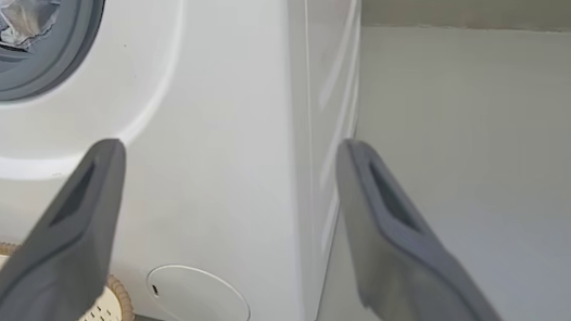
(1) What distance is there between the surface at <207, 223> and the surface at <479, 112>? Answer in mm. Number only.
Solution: 520
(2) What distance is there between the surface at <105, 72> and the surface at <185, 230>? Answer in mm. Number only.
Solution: 149
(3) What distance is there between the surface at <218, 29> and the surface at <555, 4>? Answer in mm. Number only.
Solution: 814
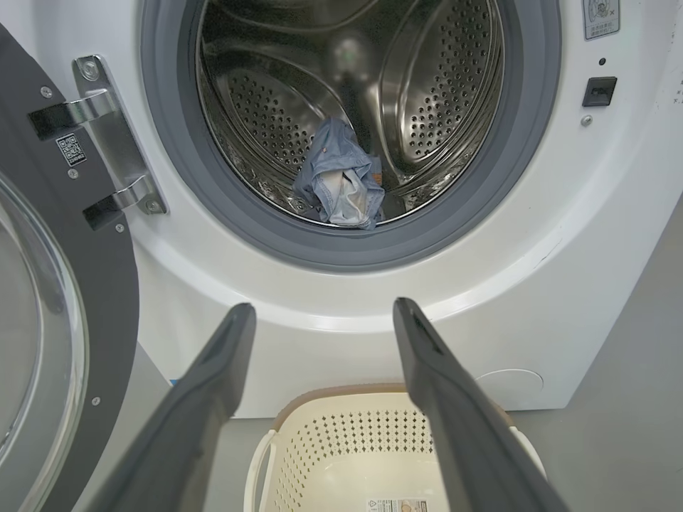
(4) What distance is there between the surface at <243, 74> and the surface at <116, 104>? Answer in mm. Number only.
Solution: 350
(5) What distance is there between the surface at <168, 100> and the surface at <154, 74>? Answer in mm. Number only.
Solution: 20
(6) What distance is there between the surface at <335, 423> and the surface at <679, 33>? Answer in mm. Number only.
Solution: 498
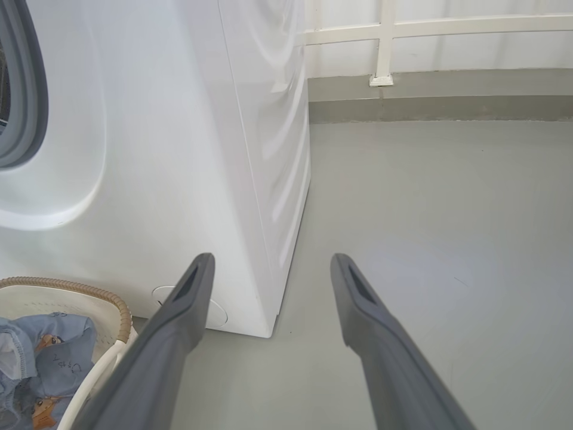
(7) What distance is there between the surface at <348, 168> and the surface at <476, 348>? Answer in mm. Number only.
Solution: 426
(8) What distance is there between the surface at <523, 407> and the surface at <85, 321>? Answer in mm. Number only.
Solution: 512
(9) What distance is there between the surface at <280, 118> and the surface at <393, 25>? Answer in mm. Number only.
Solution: 620
